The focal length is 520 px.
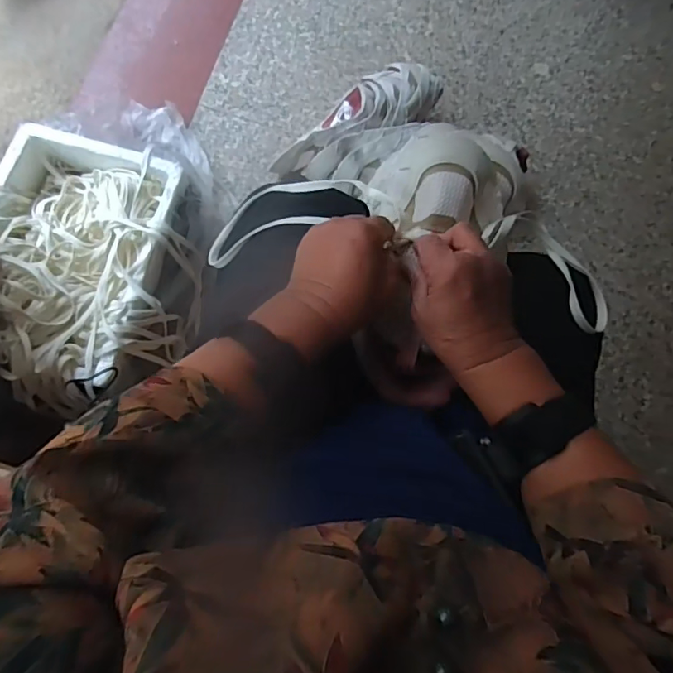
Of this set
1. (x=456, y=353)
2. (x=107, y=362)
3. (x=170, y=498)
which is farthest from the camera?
(x=107, y=362)

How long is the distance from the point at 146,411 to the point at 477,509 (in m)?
0.23

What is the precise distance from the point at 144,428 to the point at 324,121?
818 millimetres

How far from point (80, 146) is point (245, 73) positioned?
1.268 feet

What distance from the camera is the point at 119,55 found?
0.94 metres

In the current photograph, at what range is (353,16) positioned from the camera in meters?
1.03

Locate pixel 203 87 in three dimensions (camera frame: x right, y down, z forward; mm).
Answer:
(-264, -491, 962)

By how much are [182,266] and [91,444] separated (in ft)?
1.90

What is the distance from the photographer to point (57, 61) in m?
0.95

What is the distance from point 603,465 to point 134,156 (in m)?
0.73

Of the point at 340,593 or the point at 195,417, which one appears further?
the point at 195,417

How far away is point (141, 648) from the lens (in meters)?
0.19

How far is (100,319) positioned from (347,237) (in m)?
0.47

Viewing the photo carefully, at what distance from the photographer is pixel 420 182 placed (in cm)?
44.7

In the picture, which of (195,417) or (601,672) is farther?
(195,417)

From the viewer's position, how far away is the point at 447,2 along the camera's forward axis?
1054mm

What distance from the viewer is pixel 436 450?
1.288 feet

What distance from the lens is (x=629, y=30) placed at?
1114mm

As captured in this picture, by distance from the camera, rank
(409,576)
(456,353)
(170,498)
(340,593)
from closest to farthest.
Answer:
1. (340,593)
2. (409,576)
3. (170,498)
4. (456,353)

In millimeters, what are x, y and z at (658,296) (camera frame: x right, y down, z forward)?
(604, -80, 989)

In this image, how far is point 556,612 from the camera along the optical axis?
243mm

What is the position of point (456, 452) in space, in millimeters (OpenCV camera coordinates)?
(86, 81, 388)
